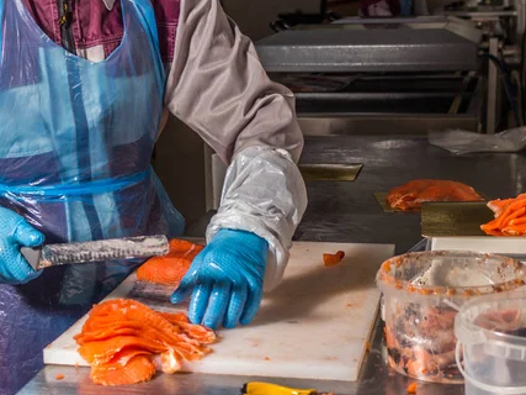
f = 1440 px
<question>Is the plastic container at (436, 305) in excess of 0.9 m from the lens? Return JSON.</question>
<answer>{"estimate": true}</answer>
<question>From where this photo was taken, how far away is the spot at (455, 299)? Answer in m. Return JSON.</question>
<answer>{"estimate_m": 1.81}</answer>
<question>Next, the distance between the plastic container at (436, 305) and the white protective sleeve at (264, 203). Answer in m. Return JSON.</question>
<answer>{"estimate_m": 0.39}</answer>
